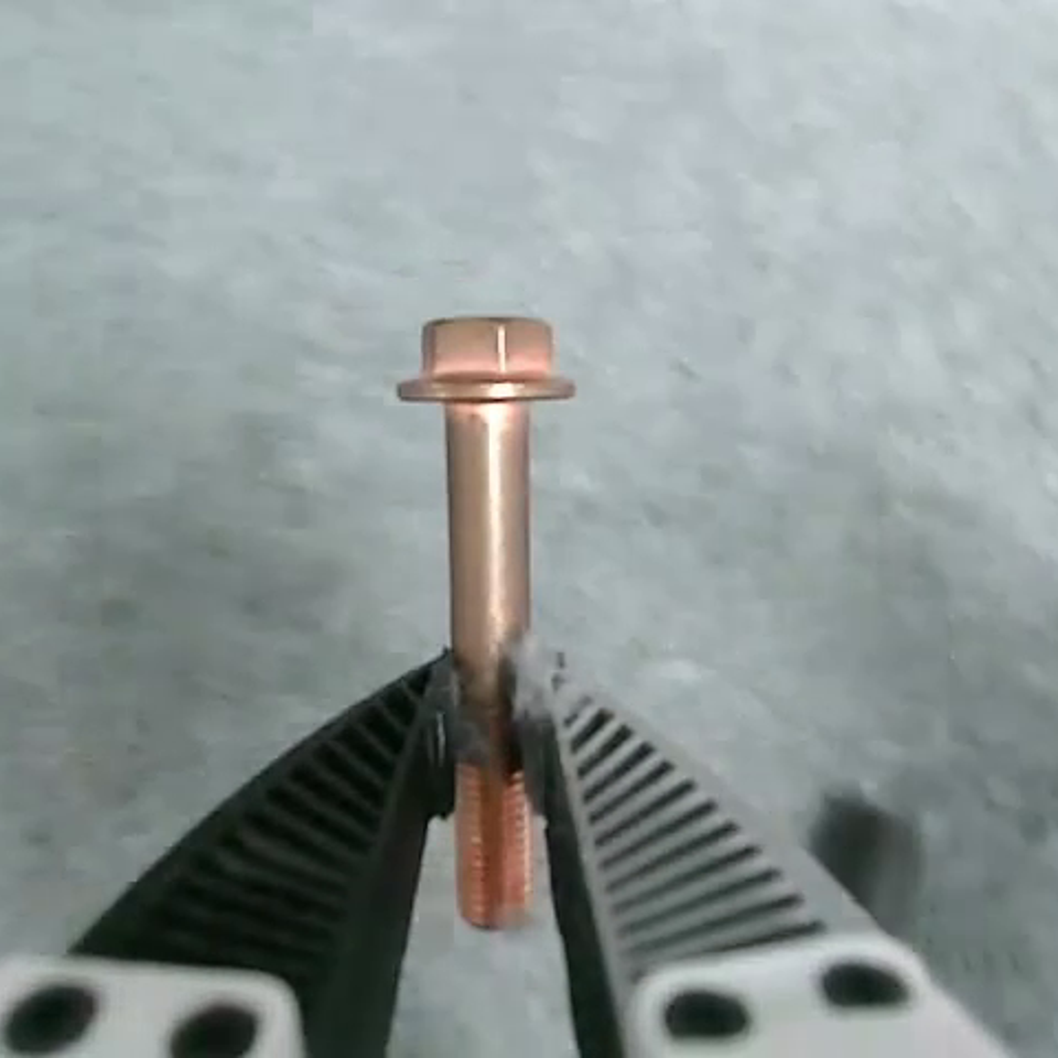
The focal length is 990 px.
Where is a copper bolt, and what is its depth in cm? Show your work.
Pixel: (488, 510)
Edges: (486, 318), (486, 926)
Size in the image = 926 - 318 = 608 px
Real size ≈ 8.1 cm
Distance = focal length * real size / size in the image = 990 * 8.1 / 608 = 13.2 cm
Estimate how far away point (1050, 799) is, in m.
0.256
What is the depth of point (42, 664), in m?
0.293
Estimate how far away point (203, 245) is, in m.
0.364
